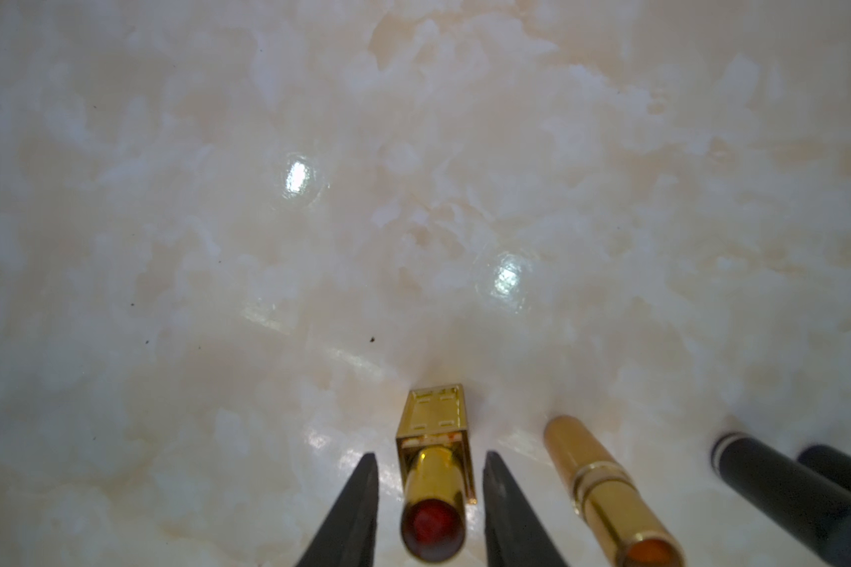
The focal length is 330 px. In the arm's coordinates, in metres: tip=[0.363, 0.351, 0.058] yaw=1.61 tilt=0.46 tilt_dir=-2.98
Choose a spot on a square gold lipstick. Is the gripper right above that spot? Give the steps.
Square gold lipstick: pixel (433, 481)
Spot straight below the gripper: (432, 476)
Offset right in the picture ≈ 0.001 m
Offset up in the picture ≈ 0.006 m
Picture right, in the arm's axes = (cos(yaw), sin(yaw)) = (cos(1.61), sin(1.61)) = (-0.039, 0.999)
Picture up, in the arm's axes = (-sin(yaw), cos(yaw)) = (-0.999, -0.039)
Move = offset right × picture right + offset up × picture up = 0.001 × (-0.039, 0.999) + 0.006 × (-0.999, -0.039) = (-0.006, 0.001) m
Goal = tip + move = (0.363, 0.351) + (-0.006, 0.001) = (0.357, 0.352) m
Length of the move = √((-0.006)² + 0.001²) = 0.006 m
Lined up (within 0.02 m)? 0.006 < 0.02, so yes
